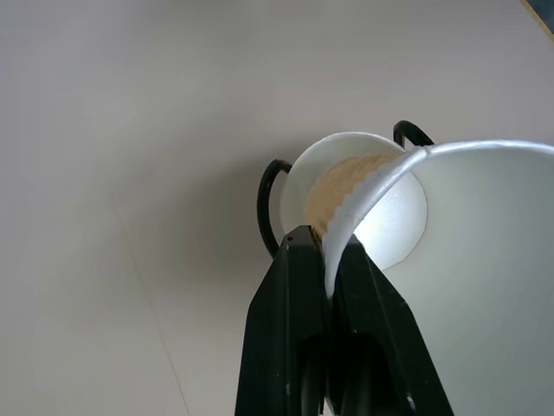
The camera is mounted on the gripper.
What distance is there between the spot at <337, 282> and the spot at <296, 234> (inches)? Leave out the unit. -> 0.6
The spot at <338, 283> and the spot at <112, 217>: which one is nearer to the camera? -> spot at <338, 283>
Tell me: the spot at <405, 224> or the spot at <260, 288>, which is nearer the camera? -> spot at <260, 288>
Tell me the distance from the camera to the spot at <337, 282>. Give it in inches. Leave out the unit. -> 2.6
